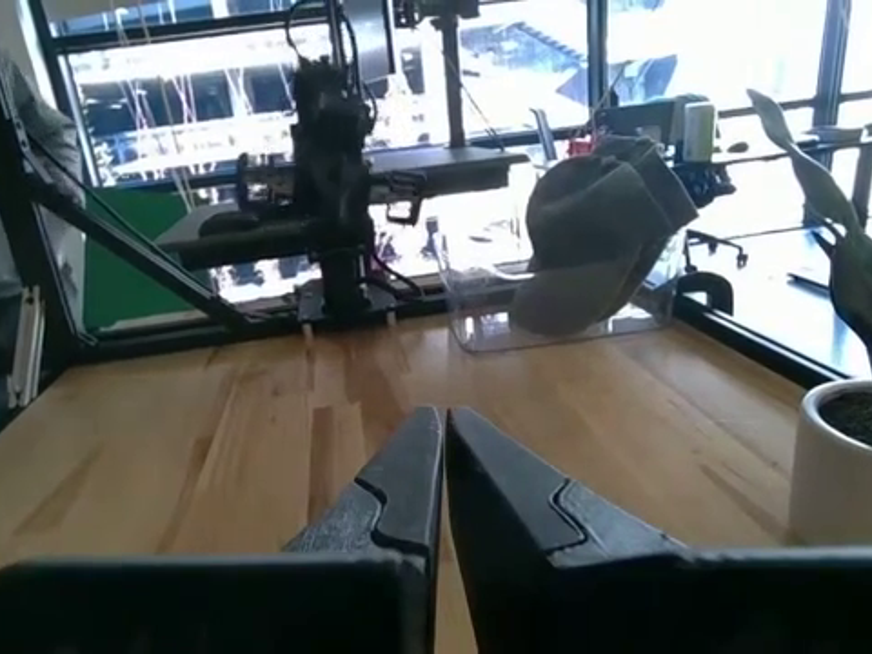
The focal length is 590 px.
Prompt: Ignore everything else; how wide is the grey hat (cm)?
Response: 14.8

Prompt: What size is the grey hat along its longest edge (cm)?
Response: 22.8

